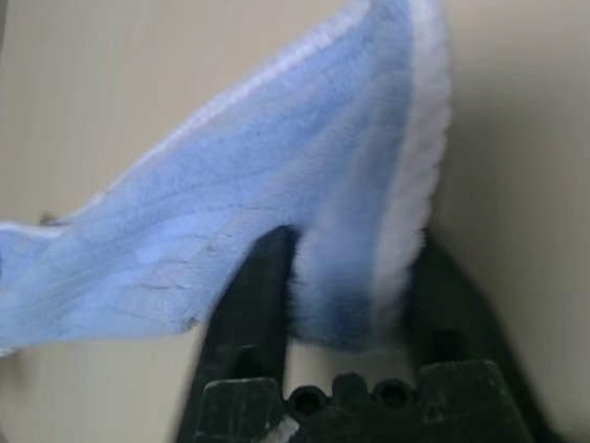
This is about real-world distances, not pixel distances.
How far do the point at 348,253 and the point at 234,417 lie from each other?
0.060m

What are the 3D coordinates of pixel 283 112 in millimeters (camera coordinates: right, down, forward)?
(-4, -37, 141)

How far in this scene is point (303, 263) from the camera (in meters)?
0.119

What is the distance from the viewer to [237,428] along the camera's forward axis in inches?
2.52

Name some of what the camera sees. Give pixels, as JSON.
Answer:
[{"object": "folded blue cloth", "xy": [271, 197]}]

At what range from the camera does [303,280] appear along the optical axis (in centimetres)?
11.7

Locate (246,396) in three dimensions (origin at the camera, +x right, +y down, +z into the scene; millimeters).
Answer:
(-8, 28, 68)

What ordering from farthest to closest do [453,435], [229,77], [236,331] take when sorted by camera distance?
[229,77] > [236,331] > [453,435]

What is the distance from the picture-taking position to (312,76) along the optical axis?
13.5 centimetres

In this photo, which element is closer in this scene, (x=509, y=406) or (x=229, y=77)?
(x=509, y=406)

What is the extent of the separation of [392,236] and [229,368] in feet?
0.184

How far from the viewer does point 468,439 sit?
5.9 cm

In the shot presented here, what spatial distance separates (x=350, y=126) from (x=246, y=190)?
0.160 feet

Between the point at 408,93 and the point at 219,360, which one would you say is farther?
the point at 408,93

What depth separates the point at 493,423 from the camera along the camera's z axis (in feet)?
0.202

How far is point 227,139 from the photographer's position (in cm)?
15.6

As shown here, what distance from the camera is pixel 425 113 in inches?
4.34
